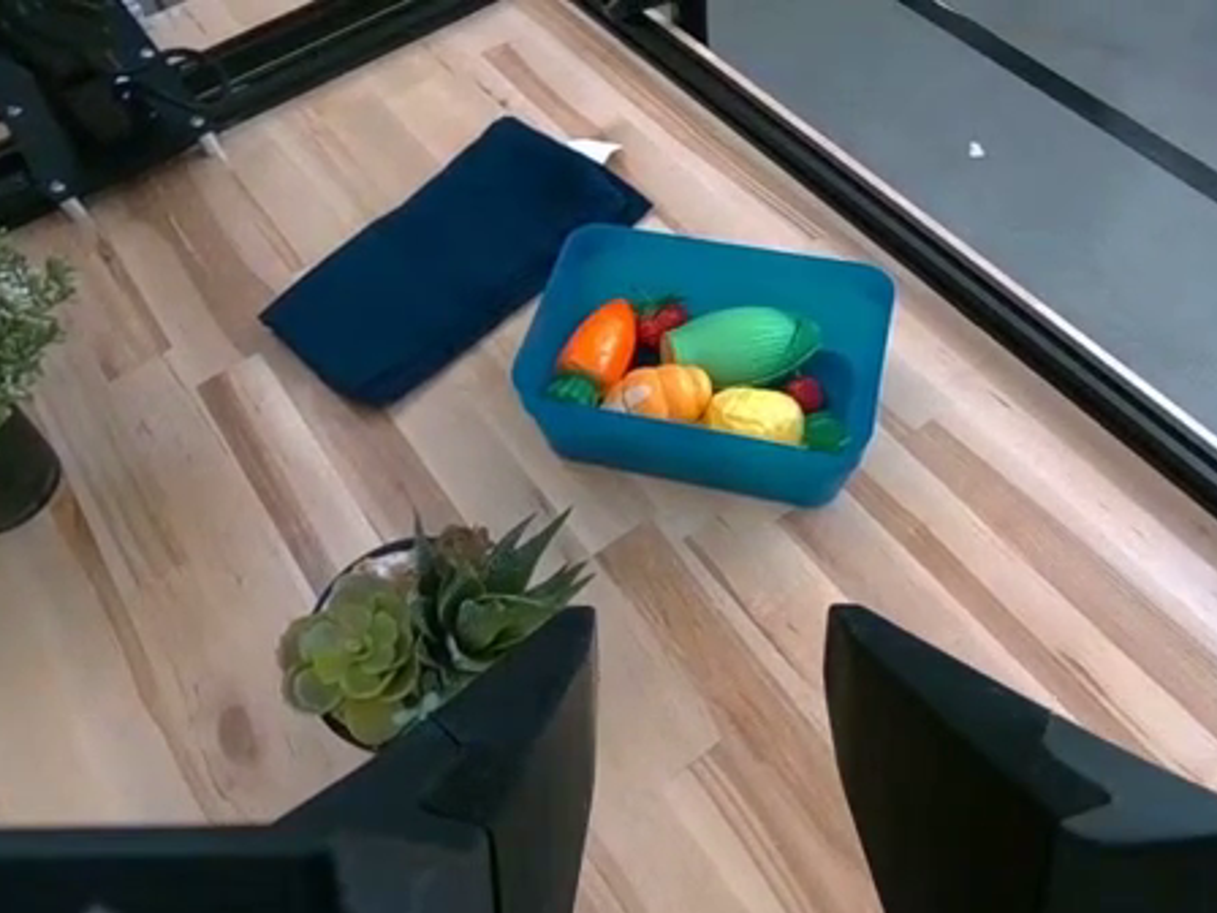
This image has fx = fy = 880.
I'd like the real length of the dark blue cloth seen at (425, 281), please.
0.231 m or so.

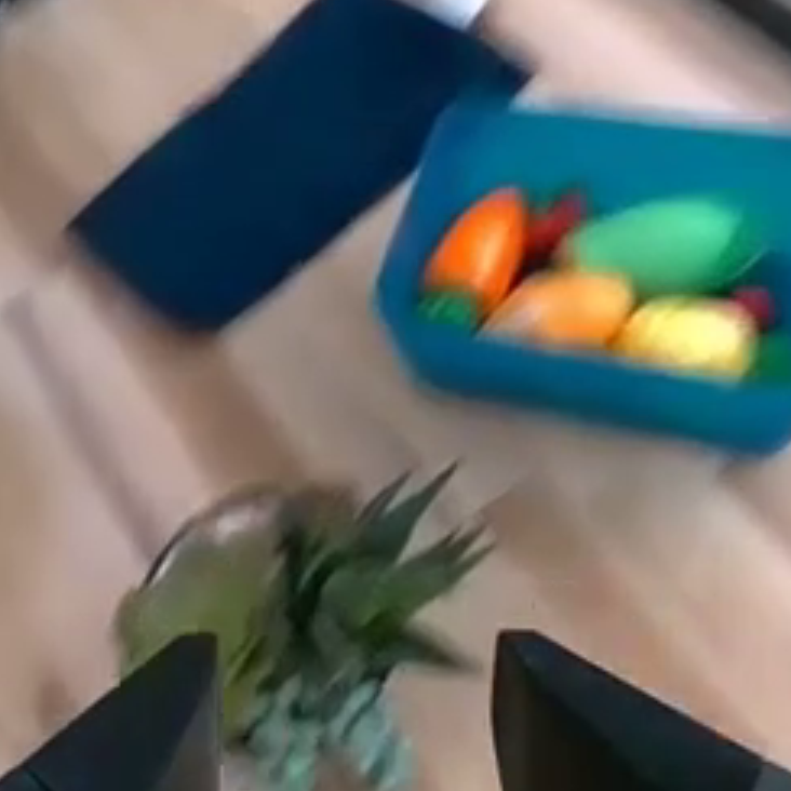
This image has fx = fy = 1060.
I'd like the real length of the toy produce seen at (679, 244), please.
0.089 m or so.

